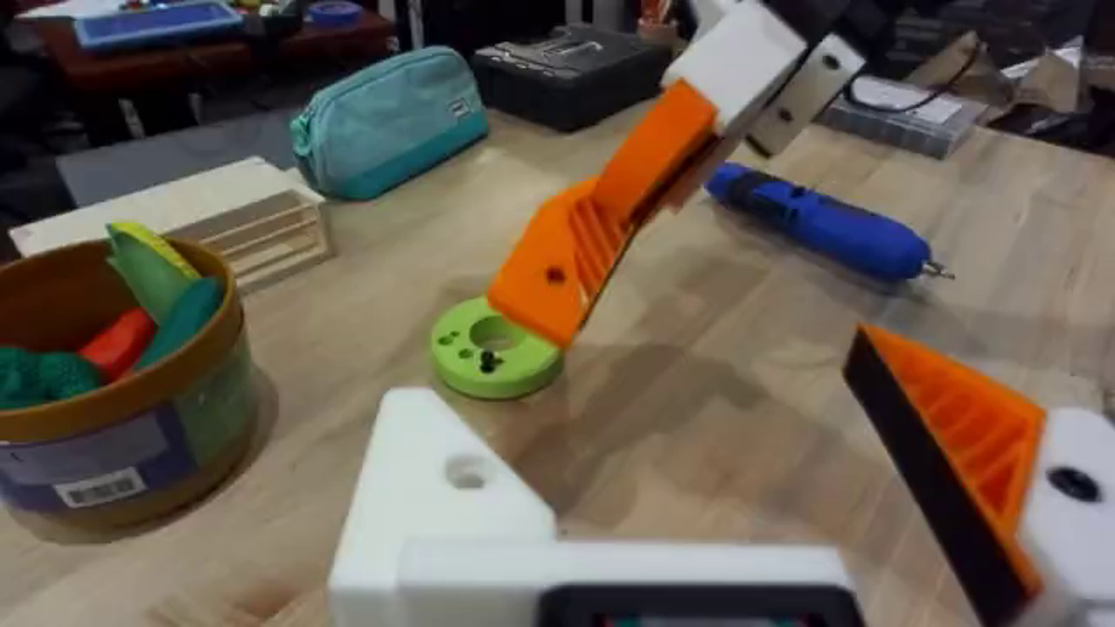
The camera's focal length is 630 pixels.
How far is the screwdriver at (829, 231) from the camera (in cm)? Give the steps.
Actual size ≈ 4.5 cm
Edge pixels: (820, 254), (841, 202)
Apparent size = √((841 - 820)² + (254 - 202)²) = 56 px
Depth = focal length · actual size / apparent size = 630 · 4.5 / 56 = 50.6 cm
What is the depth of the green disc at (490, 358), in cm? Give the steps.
Actual size ≈ 8.2 cm
Edge pixels: (438, 322), (536, 390)
Apparent size = √((536 - 438)² + (390 - 322)²) = 119 px
Depth = focal length · actual size / apparent size = 630 · 8.2 / 119 = 43.4 cm
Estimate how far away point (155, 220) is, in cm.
46.0
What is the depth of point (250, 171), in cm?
52.5
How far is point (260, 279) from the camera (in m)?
0.482
